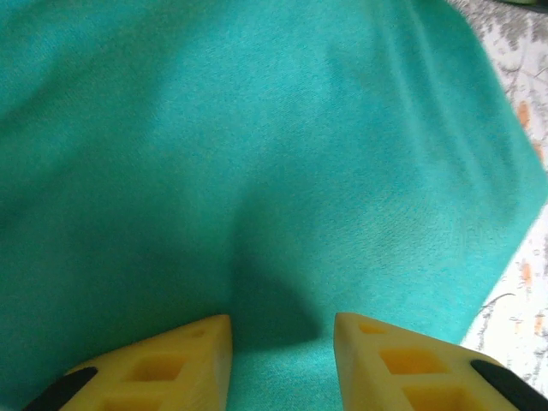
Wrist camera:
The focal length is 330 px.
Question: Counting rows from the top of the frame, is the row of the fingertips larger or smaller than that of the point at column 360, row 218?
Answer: larger

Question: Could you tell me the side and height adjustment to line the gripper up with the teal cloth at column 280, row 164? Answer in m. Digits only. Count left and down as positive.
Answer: (0.001, -0.035)

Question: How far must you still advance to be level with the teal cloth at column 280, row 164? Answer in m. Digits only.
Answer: 0.037

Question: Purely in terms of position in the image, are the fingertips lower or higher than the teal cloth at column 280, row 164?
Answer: lower

